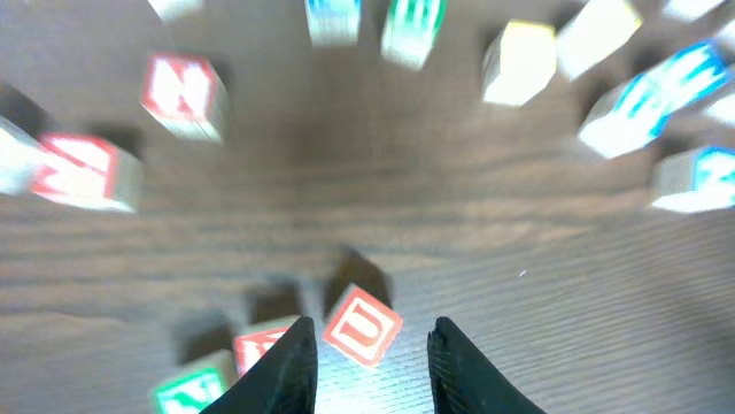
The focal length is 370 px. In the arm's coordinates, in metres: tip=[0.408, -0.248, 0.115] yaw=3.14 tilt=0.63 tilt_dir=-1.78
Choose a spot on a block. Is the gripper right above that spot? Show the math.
Block: at (365, 326)
Going straight down, the gripper lands at: (339, 303)
Error right in the image: about 0.014 m
Error up in the image: about -0.010 m
Image right, in the arm's axes = (cos(yaw), sin(yaw)) = (cos(3.14), sin(3.14)) = (-1.000, 0.002)
Image up, in the arm's axes = (-sin(yaw), cos(yaw)) = (-0.002, -1.000)
Move = error right * image right + error up * image up = 0.014 * (-1.000, 0.002) + (-0.010) * (-0.002, -1.000) = (-0.014, 0.010) m
Goal = tip + move = (0.408, -0.248) + (-0.014, 0.010) = (0.394, -0.238) m
Distance to move = sqrt((-0.014)^2 + 0.010^2) = 0.017 m
Lined up (within 0.02 m)? 0.017 < 0.02, so yes
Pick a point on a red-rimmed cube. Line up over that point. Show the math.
Red-rimmed cube: at (185, 93)
Going straight down, the gripper lands at: (339, 303)
Error right in the image: about -0.080 m
Error up in the image: about 0.104 m
Image right, in the arm's axes = (cos(yaw), sin(yaw)) = (cos(3.14), sin(3.14)) = (-1.000, 0.002)
Image up, in the arm's axes = (-sin(yaw), cos(yaw)) = (-0.002, -1.000)
Move = error right * image right + error up * image up = -0.080 * (-1.000, 0.002) + 0.104 * (-0.002, -1.000) = (0.080, -0.104) m
Goal = tip + move = (0.408, -0.248) + (0.080, -0.104) = (0.488, -0.352) m
Distance to move = sqrt(0.080^2 + (-0.104)^2) = 0.131 m
Lined up to begin with (within 0.02 m)? 0.131 >= 0.02, so no
